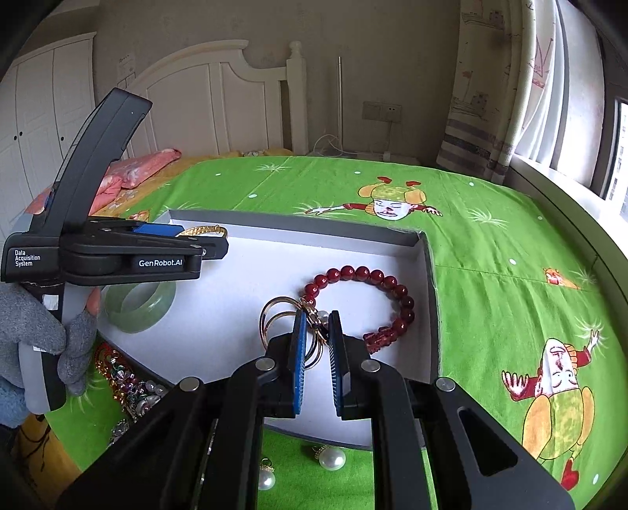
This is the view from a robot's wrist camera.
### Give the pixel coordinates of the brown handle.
No brown handle visible.

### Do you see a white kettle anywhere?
No.

